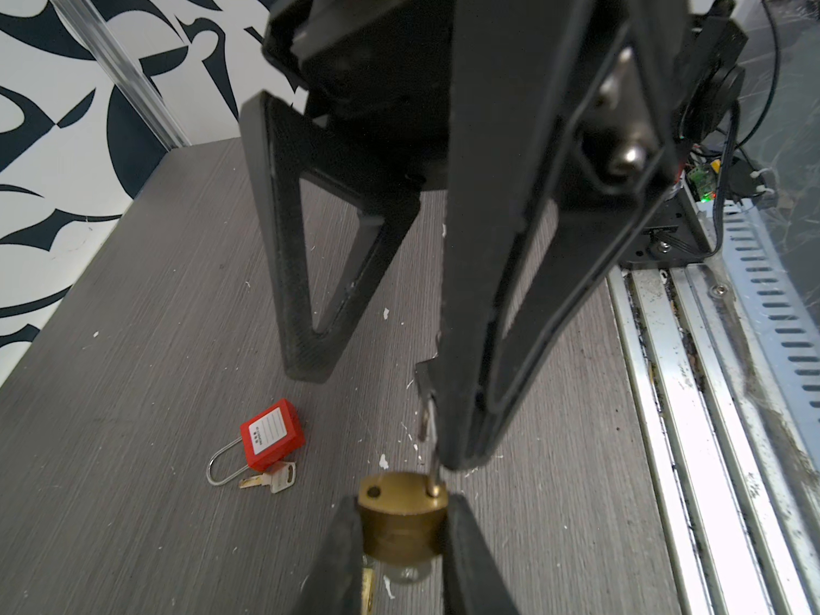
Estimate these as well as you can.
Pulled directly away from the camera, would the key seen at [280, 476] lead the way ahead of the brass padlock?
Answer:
yes
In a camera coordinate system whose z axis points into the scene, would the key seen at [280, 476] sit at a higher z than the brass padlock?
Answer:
yes
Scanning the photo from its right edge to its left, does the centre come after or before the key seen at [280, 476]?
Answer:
before
